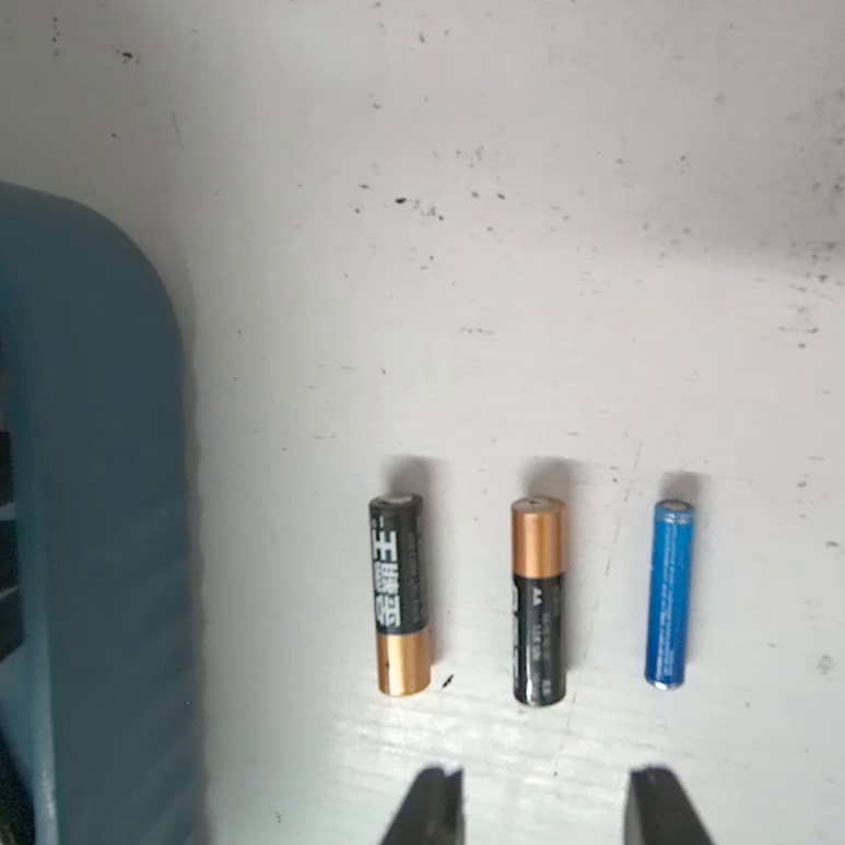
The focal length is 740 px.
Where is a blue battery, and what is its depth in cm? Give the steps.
Position in the image: (673, 515)
Opposite edges: (664, 689), (675, 500)
Apparent size = √((675 − 664)² + (689 − 500)²) = 189 px
True size ≈ 4.5 cm
Depth = focal length × true size ÷ apparent size = 740 × 4.5 ÷ 189 = 17.6 cm
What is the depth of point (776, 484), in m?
0.181
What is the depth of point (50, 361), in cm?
15.6
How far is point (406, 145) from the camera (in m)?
0.187
